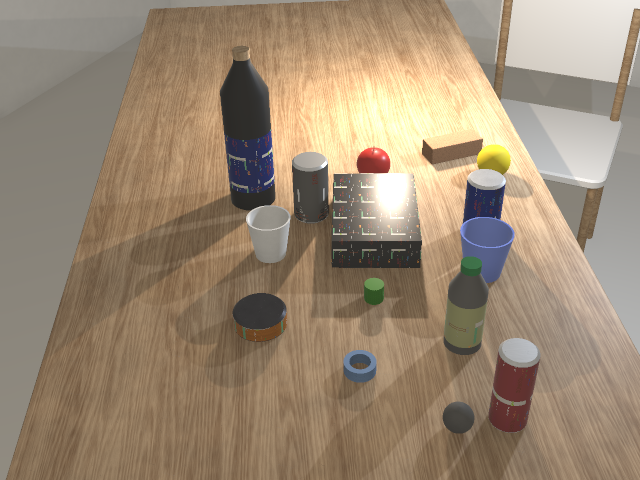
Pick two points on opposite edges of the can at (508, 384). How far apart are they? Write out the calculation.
Physical size ≈ 5.2 cm
Opposite edges: (493, 382), (533, 388)
Size in the image = √((533 - 493)² + (388 - 382)²) = 40 px
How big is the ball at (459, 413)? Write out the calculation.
Physical size ≈ 4.1 cm
Opposite edges: (459, 402), (459, 433)
Size in the image = 433 - 402 = 31 px
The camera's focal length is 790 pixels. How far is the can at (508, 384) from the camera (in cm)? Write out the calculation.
Distance = focal length · physical size / size in the image = 790 · 5.2 / 40 = 102.7 cm
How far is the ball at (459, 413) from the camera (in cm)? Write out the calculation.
Distance = focal length · physical size / size in the image = 790 · 4.1 / 31 = 104.5 cm
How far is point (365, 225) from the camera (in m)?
1.380
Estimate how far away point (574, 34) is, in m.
2.414
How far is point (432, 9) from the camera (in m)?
2.376
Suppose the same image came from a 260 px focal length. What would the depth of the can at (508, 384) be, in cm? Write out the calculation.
Distance = focal length · physical size / size in the image = 260 · 5.2 / 40 = 33.8 cm
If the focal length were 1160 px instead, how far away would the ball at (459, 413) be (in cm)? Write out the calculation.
Distance = focal length · physical size / size in the image = 1160 · 4.1 / 31 = 153.4 cm
